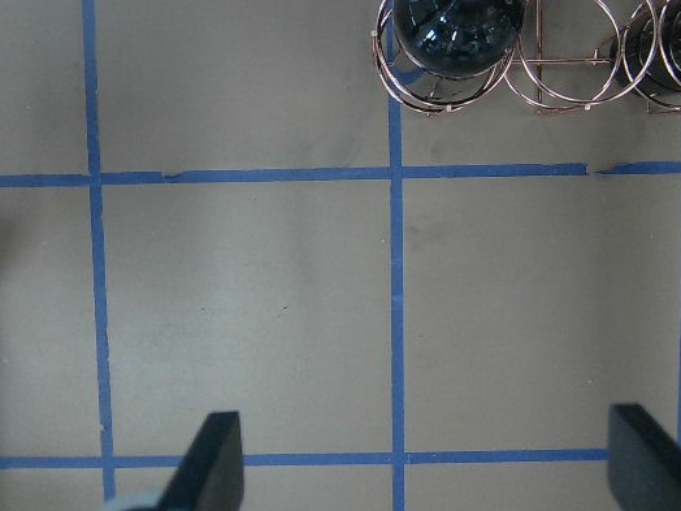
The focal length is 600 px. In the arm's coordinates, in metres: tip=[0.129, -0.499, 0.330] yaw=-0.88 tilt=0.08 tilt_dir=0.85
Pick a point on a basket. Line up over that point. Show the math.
Basket: pixel (568, 83)
Going straight down, the gripper lands at: (397, 265)
Gap right in the image ≈ 0.140 m
Gap up in the image ≈ 0.144 m
Image right, in the arm's axes = (cos(yaw), sin(yaw)) = (cos(-0.88), sin(-0.88)) = (0.637, -0.771)
Image up, in the arm's axes = (-sin(yaw), cos(yaw)) = (0.771, 0.637)
Move = gap right · image right + gap up · image up = 0.140 · (0.637, -0.771) + 0.144 · (0.771, 0.637) = (0.200, -0.016) m
Target = tip + move = (0.129, -0.499) + (0.200, -0.016) = (0.329, -0.515) m
Distance to move = √(0.200² + (-0.016)²) = 0.201 m
Lined up already (within 0.02 m)? 0.201 ≥ 0.02, so no
